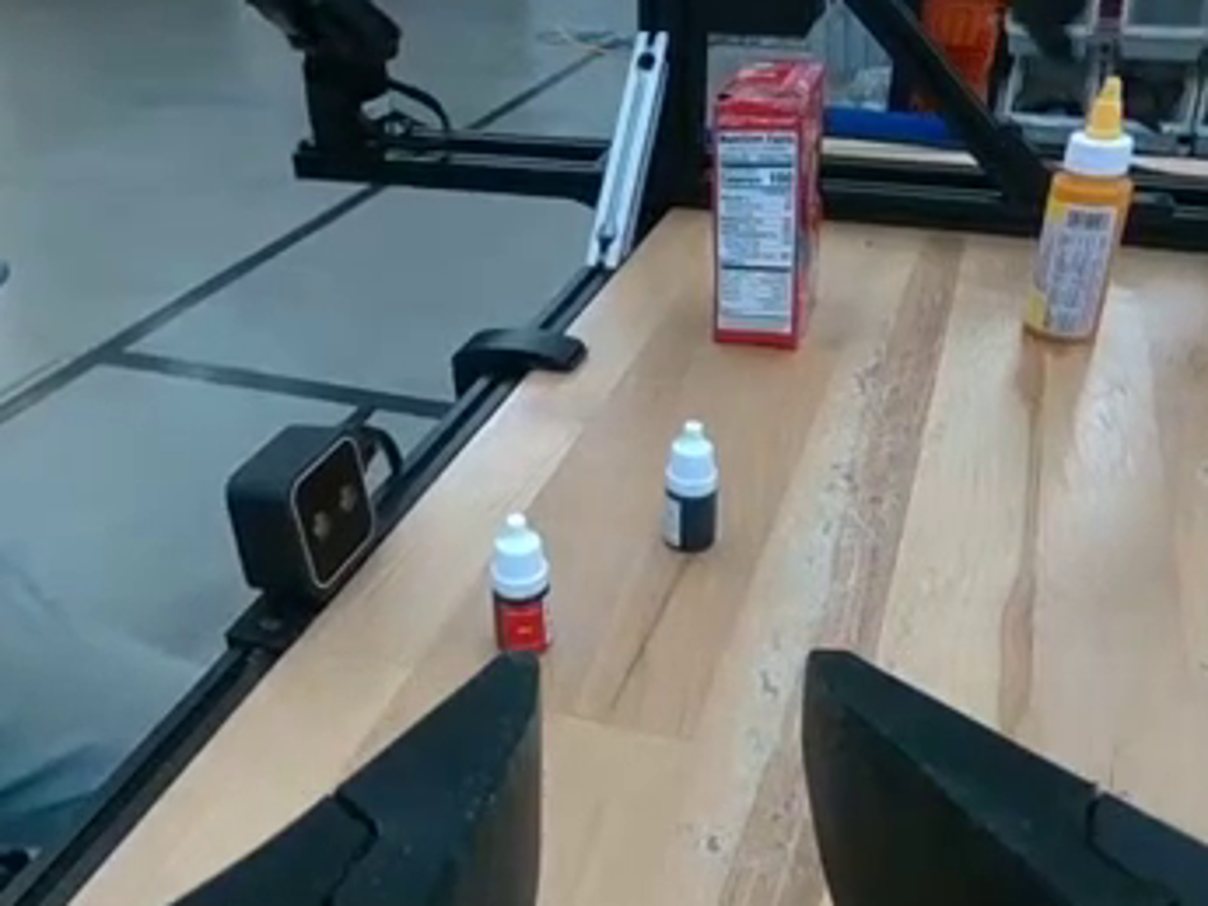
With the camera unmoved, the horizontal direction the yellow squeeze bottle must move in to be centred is left.
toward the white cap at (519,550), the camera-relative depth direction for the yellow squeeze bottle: closer
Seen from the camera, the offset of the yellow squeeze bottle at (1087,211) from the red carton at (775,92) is 6 inches right, 2 inches down and 1 inch forward.
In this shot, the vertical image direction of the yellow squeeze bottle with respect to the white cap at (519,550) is up.
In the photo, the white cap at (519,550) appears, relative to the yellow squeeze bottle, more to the left.
